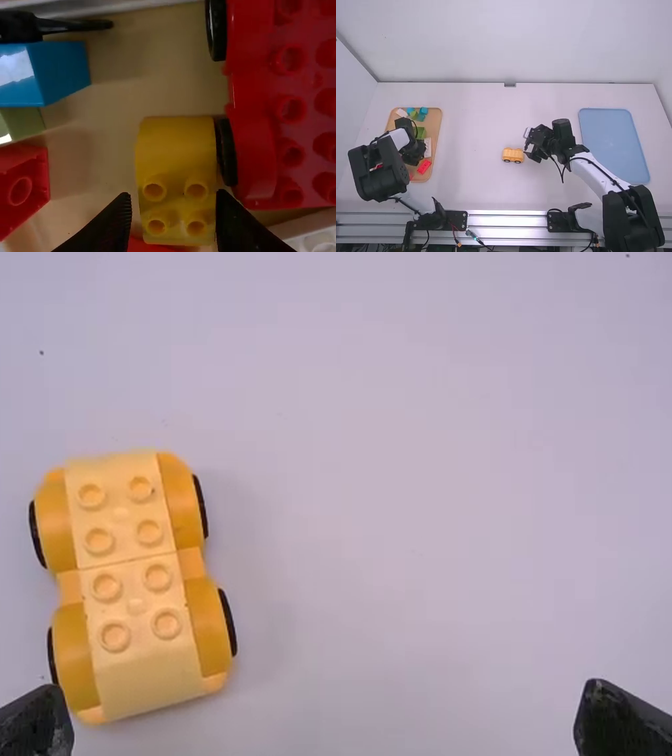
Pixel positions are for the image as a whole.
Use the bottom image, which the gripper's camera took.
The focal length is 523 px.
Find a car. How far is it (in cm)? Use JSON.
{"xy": [134, 582], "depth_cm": 16.8}
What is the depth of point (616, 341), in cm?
32.8
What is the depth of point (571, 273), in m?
0.342
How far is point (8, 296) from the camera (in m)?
0.237
